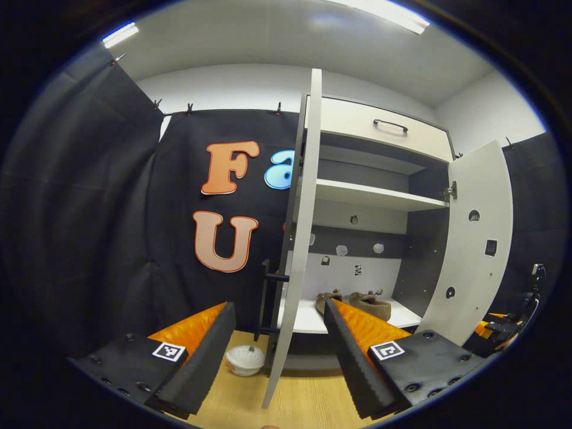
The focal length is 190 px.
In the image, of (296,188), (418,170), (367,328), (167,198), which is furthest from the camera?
(167,198)

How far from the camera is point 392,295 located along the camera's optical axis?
0.681m

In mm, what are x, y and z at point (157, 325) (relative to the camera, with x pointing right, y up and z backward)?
(-727, -710, -724)

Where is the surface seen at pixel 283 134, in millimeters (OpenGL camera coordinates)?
(-10, 446, -868)

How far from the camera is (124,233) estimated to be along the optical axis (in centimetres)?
63.7

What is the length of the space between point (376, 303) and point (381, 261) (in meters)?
0.225

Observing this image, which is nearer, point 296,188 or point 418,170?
point 296,188

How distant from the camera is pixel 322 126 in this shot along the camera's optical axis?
45.3 cm

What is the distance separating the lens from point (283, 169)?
83.2 cm

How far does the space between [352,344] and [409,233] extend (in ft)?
2.484

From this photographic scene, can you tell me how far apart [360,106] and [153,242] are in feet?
3.521

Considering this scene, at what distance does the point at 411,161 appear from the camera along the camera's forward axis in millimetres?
546

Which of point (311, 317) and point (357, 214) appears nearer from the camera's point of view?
point (311, 317)

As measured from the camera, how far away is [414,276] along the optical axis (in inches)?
22.79

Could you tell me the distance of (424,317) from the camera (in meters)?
0.424

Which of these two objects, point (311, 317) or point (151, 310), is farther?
point (151, 310)

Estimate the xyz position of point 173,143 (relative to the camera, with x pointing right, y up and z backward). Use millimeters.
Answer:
(-600, 442, -830)

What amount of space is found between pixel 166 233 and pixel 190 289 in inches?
13.87

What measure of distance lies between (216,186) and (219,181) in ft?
0.095

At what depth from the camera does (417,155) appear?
0.470 meters

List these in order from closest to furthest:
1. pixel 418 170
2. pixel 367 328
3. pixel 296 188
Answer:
1. pixel 367 328
2. pixel 296 188
3. pixel 418 170

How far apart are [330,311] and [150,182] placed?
3.357 ft

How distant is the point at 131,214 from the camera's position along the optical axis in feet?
2.227
